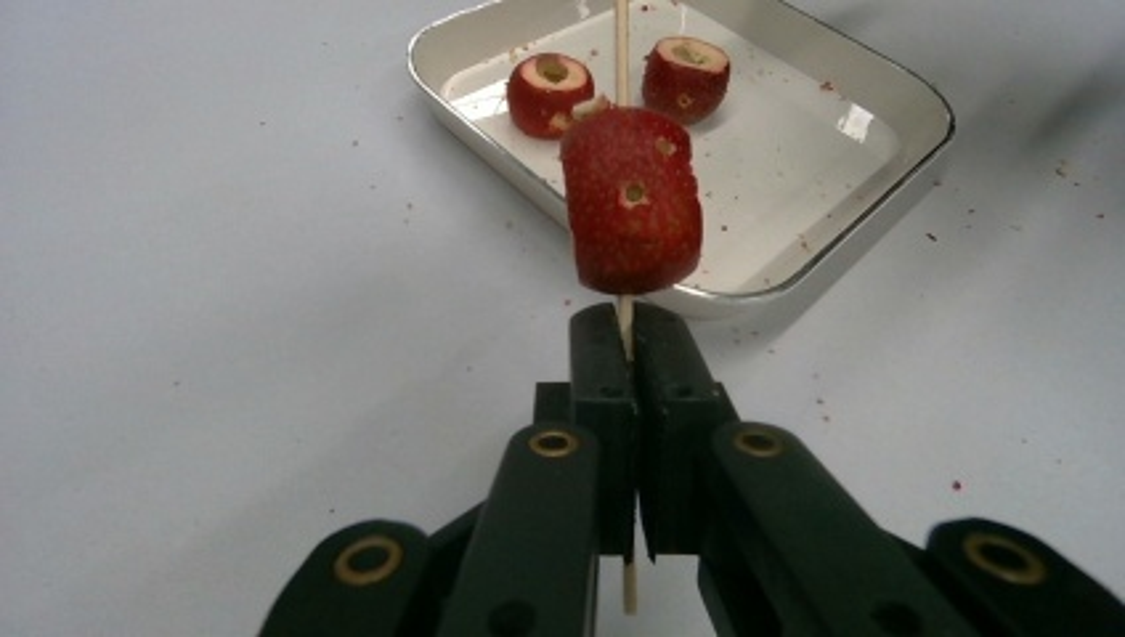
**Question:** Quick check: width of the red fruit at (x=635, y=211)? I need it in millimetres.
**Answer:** Best guess: 17 mm.

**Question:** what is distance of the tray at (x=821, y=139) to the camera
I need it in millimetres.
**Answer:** It's roughly 209 mm from the lens.

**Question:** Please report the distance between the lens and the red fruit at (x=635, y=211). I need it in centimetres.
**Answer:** 7.3 cm or so.

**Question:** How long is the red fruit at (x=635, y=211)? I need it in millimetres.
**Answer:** 24 mm.

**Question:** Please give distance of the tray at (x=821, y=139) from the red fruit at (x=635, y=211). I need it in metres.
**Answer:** About 0.169 m apart.

